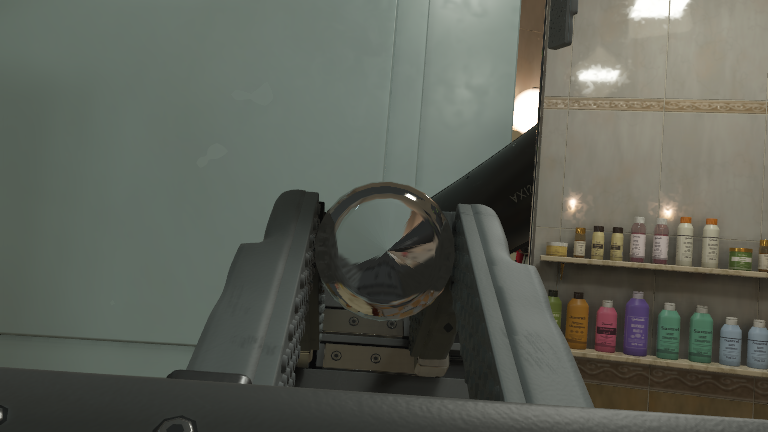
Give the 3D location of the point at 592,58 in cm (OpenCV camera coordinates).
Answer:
(77.3, -58.4, 229.4)

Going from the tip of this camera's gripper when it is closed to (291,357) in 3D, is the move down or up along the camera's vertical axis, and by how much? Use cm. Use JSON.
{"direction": "down", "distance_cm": 2.2}

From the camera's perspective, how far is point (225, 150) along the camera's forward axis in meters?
0.173

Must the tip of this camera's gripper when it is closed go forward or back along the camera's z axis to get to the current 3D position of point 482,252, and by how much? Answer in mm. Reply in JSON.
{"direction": "back", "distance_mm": 26}

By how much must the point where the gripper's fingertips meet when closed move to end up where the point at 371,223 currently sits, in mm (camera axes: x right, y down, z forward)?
(-3, -2, -18)

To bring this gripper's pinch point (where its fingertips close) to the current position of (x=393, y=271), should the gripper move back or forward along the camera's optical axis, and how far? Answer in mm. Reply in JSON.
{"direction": "back", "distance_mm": 19}

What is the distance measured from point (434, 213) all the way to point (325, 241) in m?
0.027

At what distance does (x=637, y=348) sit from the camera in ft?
6.959

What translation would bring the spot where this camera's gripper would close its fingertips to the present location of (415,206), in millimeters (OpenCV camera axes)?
(7, -6, -17)

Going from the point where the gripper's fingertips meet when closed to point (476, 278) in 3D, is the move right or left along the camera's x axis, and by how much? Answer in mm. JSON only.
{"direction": "right", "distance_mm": 19}

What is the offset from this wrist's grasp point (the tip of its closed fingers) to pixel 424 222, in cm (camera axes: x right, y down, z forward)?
(0.9, -0.2, -1.7)

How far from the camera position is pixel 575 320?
2.182 meters

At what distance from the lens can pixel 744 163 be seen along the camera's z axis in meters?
2.153

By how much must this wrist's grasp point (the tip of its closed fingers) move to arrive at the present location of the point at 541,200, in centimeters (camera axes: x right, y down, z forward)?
(58.4, -6.1, 213.4)

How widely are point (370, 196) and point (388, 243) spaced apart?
0.48 inches

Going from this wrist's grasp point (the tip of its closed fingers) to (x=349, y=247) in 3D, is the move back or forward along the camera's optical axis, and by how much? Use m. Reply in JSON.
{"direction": "back", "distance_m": 0.019}

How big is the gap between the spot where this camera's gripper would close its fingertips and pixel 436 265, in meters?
0.023

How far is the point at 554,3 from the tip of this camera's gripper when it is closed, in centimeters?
45.4

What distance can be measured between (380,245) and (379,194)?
0.012m

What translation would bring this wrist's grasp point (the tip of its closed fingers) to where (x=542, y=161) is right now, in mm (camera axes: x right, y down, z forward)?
(591, -207, 2144)
